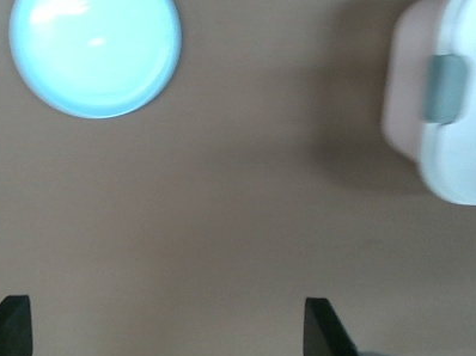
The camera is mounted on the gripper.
Q: I need to center on the light blue plate near column 95, row 35. Shift left or right?
A: left
Q: How far in front of the tool tip does the light blue plate near column 95, row 35 sit along the approach axis, ignoring sideways offset, in cm? A rough figure will do. Just the number.
A: 38
Q: To point my fingers straight at the light blue plate near column 95, row 35, up or down in my image?
A: up
